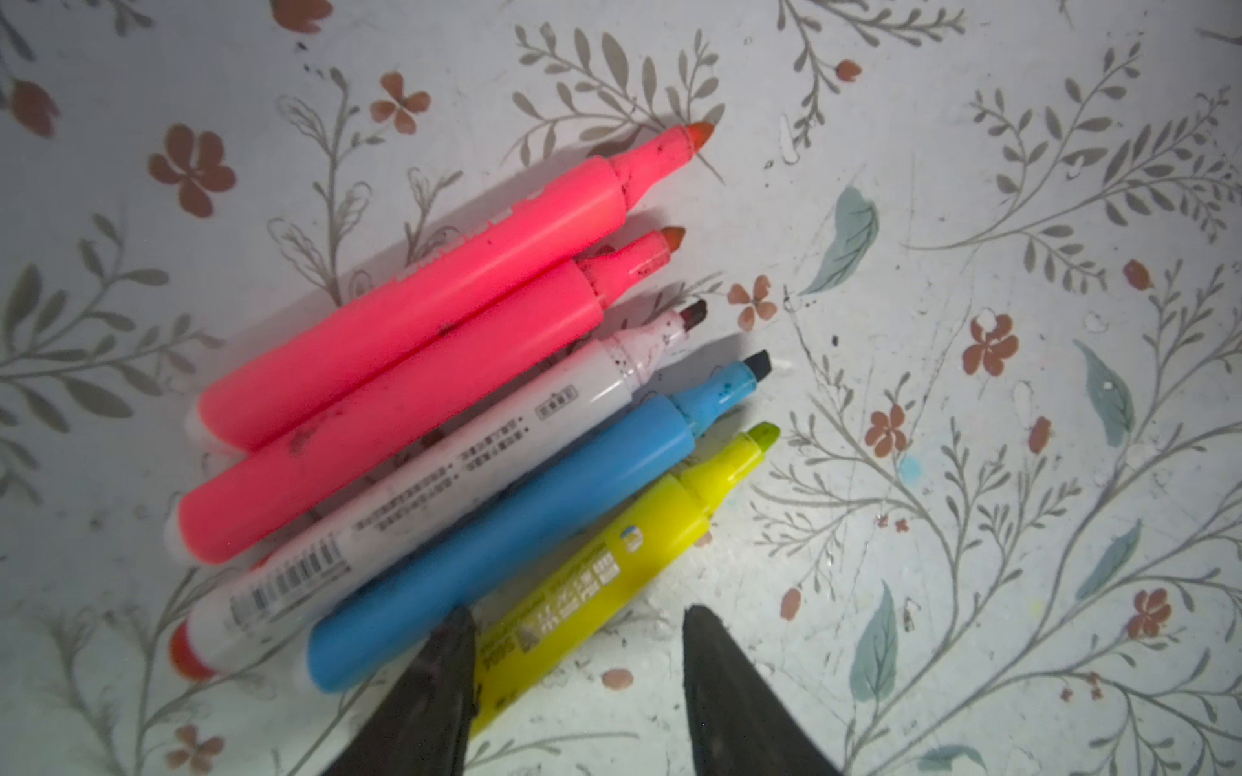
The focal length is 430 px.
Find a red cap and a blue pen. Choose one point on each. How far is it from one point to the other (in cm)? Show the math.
Red cap: at (183, 658), depth: about 8.7 cm
Blue pen: at (381, 621), depth: about 9.2 cm
Difference in the image plane: about 3.7 cm
Depth difference = 9.2 - 8.7 = 0.5 cm
Total distance = sqrt(difference in the image plane^2 + depth difference^2) = sqrt(3.7^2 + 0.5^2) = 3.7 cm
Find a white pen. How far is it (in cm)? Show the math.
Location: (261, 607)
Edges: (173, 665), (706, 313)
Apparent span = sqrt((706 - 173)^2 + (665 - 313)^2) = 639 px
Real span: about 12.9 cm
Depth = focal length * real span / apparent span = 430 * 12.9 / 639 = 8.7 cm
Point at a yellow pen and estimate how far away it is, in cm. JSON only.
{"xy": [653, 531], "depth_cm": 9.6}
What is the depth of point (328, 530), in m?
0.089
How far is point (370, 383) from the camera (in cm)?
9.0
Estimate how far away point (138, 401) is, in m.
0.096
